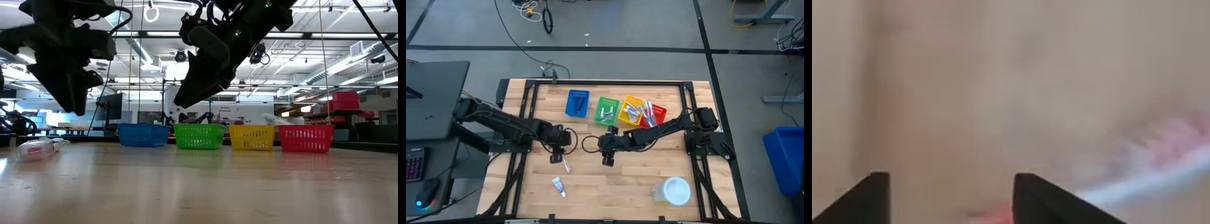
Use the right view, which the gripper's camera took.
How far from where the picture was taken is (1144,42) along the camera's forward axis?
0.630ft

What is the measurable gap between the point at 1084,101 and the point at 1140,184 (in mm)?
36

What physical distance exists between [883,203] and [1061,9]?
116 mm

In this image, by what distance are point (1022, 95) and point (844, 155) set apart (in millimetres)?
67

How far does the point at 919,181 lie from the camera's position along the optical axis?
168mm

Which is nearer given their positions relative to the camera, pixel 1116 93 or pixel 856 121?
pixel 856 121

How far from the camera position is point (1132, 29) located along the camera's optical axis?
19.1cm

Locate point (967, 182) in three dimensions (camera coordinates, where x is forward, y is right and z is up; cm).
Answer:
(17.3, -1.6, -2.5)

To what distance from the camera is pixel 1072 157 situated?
7.24 inches

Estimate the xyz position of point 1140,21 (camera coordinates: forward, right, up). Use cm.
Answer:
(19.1, 4.6, 3.3)

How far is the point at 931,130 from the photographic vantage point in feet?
0.556

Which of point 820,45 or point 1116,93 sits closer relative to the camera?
point 820,45

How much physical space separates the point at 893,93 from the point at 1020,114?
0.046 meters

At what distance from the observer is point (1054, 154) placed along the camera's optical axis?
0.597ft

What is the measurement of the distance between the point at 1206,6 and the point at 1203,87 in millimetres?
30

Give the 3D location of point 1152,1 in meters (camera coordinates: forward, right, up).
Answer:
(0.193, 0.050, 0.040)

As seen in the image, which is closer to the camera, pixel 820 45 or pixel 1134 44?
pixel 820 45

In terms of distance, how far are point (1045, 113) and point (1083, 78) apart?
0.062ft

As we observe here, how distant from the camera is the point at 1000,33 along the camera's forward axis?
0.177 m

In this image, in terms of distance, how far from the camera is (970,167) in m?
0.173

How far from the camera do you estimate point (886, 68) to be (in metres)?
0.165
